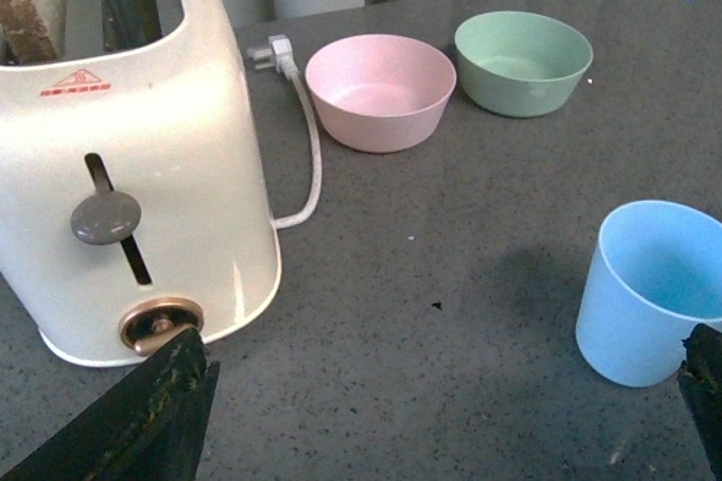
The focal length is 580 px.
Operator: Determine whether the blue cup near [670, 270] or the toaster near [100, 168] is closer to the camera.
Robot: the toaster
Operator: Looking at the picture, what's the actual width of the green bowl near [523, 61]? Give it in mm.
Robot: ~112 millimeters
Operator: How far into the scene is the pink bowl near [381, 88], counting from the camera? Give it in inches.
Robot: ~19.7 inches
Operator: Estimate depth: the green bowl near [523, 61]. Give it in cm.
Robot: ~53.8 centimeters
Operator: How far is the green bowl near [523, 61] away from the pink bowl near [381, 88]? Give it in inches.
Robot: ~5.6 inches
